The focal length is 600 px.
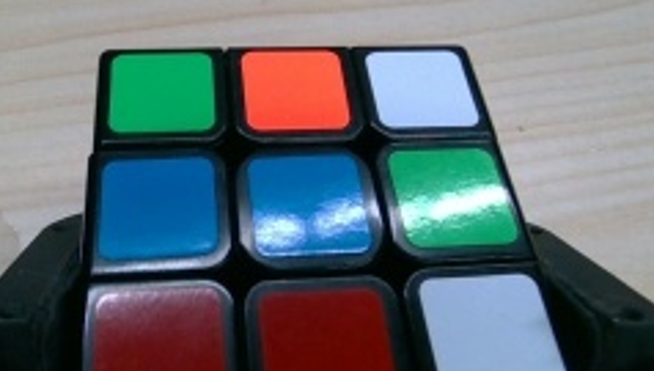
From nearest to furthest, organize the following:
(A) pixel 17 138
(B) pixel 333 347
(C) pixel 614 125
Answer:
(B) pixel 333 347
(A) pixel 17 138
(C) pixel 614 125

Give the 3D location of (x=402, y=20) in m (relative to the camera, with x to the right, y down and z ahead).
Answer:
(0.021, -0.048, 0.184)

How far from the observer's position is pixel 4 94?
14.9 cm

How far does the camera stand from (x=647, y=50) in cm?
19.1

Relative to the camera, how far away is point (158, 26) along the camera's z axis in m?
0.170

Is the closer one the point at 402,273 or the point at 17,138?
the point at 402,273

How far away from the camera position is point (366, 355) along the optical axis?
0.213 feet

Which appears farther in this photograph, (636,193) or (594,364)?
(636,193)

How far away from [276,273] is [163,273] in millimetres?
13

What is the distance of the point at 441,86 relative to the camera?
3.47 inches

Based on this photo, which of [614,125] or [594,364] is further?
[614,125]

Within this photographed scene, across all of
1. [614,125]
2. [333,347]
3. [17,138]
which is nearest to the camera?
[333,347]

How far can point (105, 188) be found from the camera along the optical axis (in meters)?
0.071

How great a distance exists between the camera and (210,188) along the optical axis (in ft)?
0.240

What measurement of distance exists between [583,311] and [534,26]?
0.136m

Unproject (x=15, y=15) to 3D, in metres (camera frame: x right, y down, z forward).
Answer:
(-0.090, -0.050, 0.165)

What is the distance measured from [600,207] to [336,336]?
0.112m

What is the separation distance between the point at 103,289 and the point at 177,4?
0.430 feet

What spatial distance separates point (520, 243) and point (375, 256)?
0.019m

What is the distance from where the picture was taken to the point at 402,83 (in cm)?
8.7

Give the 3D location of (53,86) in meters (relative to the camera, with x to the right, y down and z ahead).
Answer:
(-0.073, -0.027, 0.153)

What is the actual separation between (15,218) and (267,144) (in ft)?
0.274

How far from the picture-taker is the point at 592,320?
7.2 centimetres
